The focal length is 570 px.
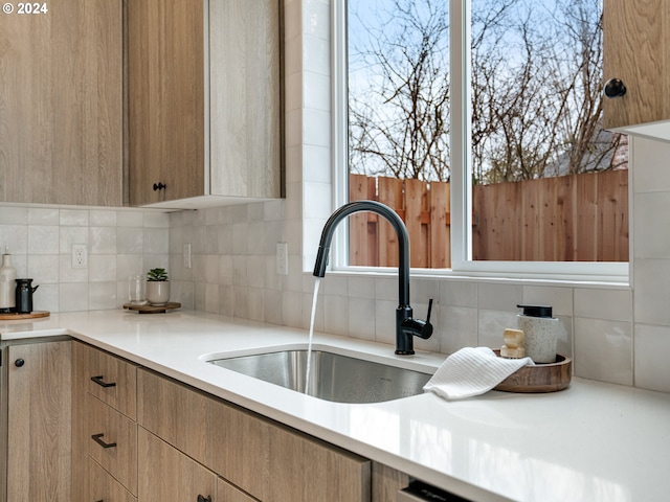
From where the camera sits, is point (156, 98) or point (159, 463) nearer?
point (159, 463)

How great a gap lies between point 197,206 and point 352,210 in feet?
4.11

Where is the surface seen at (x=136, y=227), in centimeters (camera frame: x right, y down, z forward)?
(-103, -12, 293)

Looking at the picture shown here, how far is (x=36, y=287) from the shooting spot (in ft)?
8.37

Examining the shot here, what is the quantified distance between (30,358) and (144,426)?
735 millimetres

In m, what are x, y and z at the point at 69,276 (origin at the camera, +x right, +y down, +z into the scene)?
(-1.28, 0.12, 2.74)

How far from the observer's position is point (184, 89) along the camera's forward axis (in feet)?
7.10

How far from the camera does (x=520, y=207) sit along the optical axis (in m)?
1.56

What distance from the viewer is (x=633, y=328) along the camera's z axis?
1.20 metres

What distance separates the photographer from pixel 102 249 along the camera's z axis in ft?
9.30

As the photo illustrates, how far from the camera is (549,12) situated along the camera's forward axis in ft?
4.98

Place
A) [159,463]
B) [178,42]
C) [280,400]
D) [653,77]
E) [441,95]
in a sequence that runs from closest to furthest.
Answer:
[653,77], [280,400], [159,463], [441,95], [178,42]

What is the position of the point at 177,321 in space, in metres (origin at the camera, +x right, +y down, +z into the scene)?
(-0.65, 0.29, 2.34)

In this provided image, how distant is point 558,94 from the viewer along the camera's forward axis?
1483 millimetres

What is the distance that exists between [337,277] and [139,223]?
4.71 ft

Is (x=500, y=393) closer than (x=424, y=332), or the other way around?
(x=500, y=393)

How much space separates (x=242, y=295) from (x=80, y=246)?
3.03 feet

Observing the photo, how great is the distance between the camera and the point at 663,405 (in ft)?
3.47

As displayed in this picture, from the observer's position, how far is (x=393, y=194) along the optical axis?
1985 millimetres

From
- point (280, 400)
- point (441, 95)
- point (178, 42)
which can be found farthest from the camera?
point (178, 42)

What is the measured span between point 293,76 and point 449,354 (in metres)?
1.24

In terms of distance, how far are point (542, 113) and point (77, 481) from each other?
6.64 ft

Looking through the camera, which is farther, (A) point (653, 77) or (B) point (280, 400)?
(B) point (280, 400)
